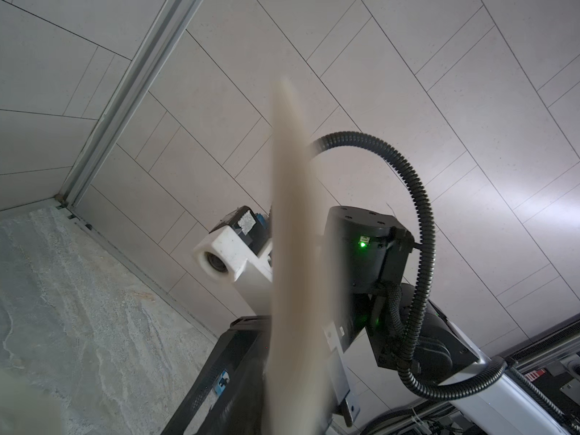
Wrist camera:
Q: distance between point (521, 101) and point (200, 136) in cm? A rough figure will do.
61 cm
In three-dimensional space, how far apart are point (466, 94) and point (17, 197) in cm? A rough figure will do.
86 cm
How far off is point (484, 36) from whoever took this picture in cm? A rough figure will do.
46 cm
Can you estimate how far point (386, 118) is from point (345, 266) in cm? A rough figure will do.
39 cm
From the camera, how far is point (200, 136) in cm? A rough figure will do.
51 cm
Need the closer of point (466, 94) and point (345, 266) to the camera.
Point (345, 266)
